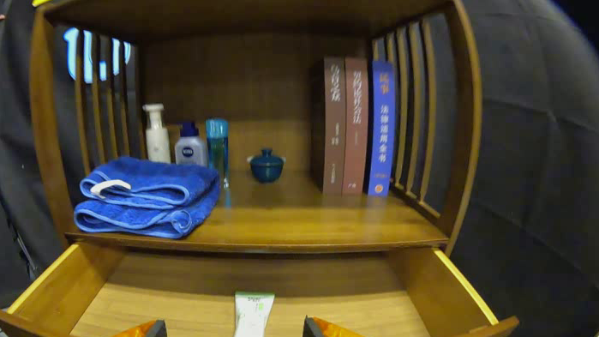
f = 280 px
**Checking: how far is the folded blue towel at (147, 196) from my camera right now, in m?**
0.315

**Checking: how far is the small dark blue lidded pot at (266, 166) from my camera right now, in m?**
0.517

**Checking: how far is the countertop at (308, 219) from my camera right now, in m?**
0.380

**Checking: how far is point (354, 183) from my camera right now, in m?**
0.498

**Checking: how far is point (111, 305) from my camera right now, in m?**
0.278

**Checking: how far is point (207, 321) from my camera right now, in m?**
0.288

